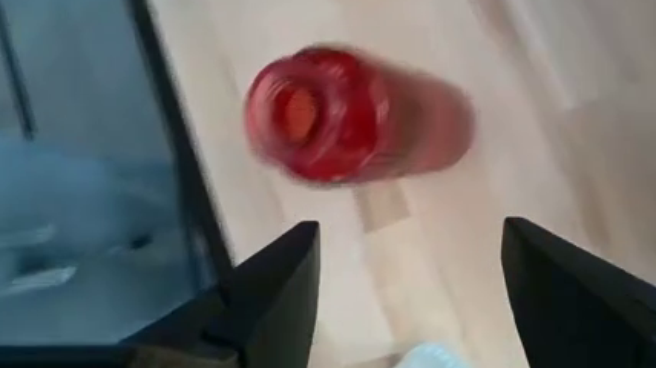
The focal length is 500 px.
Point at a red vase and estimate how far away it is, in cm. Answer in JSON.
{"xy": [353, 118], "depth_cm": 15.6}
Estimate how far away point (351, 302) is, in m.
0.300
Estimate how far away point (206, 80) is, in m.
0.349
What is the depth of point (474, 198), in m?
0.265
